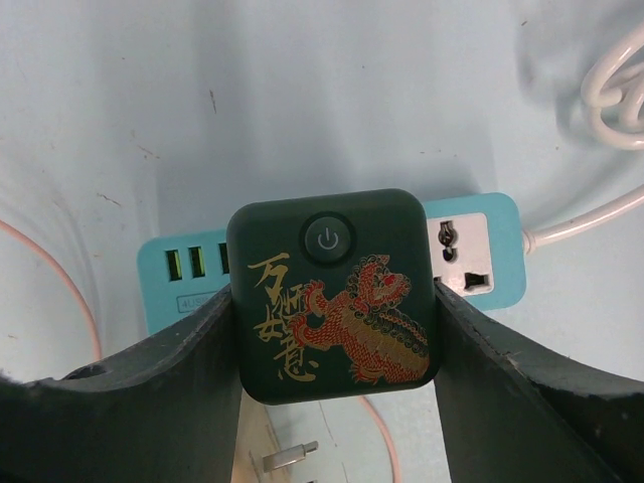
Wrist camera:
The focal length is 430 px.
How far into the scene is the spot at column 508, row 409, counting from the camera (m)? Answer: about 0.076 m
Does the spot at column 396, row 355 sit beyond the 0.05 m mark from the camera? Answer yes or no. Answer: yes
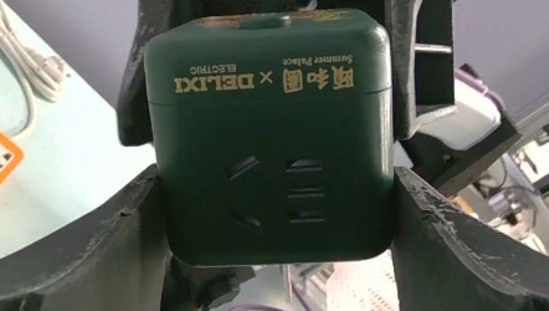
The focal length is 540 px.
How far into the scene is the spot at column 343, row 185, counting from the camera (m)? Answer: about 0.124 m
Does the spot at column 66, row 37 sit beyond the 1.1 m mark from the camera? Answer yes or no. Answer: no
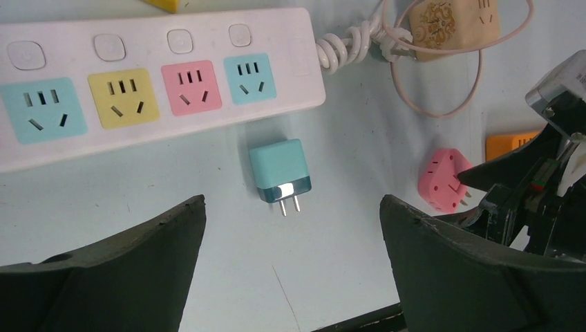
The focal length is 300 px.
How far into the scene is the spot at column 133, row 205, counting from the camera (m)? Answer: about 0.217 m
Does the spot at column 149, row 43 sit beyond the 0.097 m mark from the camera? Answer yes or no. Answer: yes
